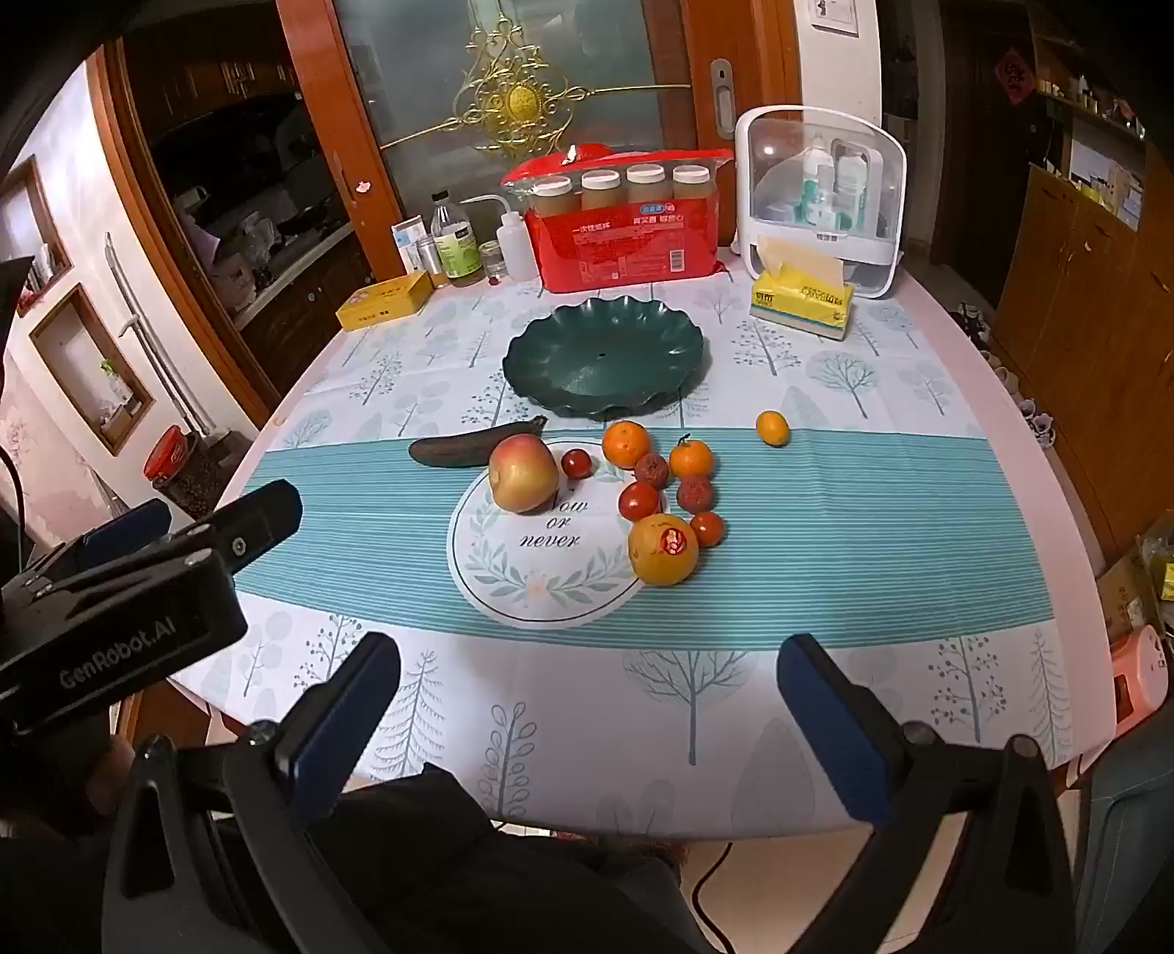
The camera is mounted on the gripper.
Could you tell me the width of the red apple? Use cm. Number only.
6.1
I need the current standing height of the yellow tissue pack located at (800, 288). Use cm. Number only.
8.1
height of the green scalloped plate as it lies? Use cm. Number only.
1.8
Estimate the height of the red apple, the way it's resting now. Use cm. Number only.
5.9
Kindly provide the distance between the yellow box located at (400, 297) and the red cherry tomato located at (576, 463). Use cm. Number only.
55.8
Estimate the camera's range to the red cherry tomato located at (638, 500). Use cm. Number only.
36.9
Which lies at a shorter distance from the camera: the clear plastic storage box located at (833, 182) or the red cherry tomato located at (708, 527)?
red cherry tomato
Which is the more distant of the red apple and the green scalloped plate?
green scalloped plate
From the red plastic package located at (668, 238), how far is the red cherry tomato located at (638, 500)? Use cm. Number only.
45.2
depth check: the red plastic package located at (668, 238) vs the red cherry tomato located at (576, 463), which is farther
red plastic package
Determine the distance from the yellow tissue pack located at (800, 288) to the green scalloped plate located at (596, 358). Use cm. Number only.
28.9
